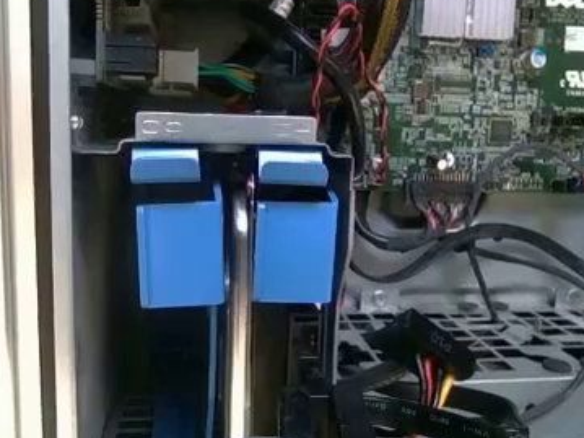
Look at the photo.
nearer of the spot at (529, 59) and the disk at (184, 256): The disk at (184, 256).
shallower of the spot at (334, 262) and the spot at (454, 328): The spot at (334, 262).
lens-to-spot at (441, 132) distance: 0.305m.
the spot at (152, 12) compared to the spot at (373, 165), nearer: The spot at (152, 12).
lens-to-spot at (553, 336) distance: 0.291m.
